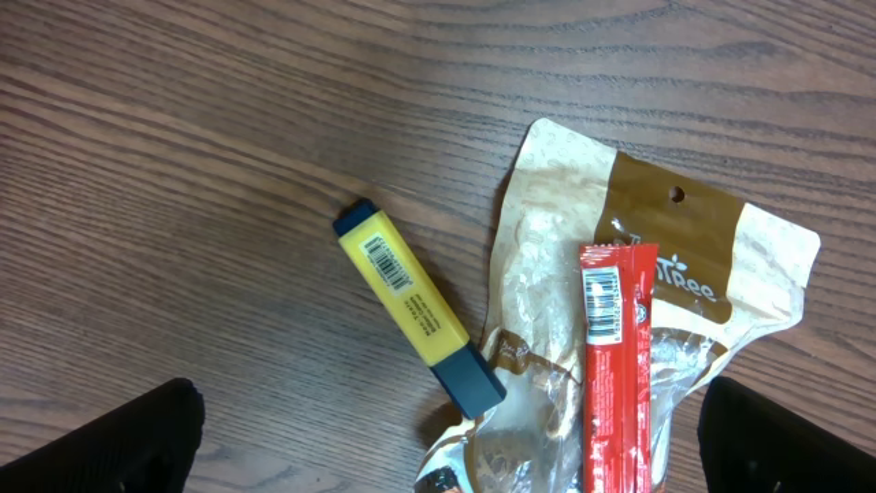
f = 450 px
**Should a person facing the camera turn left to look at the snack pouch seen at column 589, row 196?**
yes

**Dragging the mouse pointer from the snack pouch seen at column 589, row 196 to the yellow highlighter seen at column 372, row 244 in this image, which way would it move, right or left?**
left

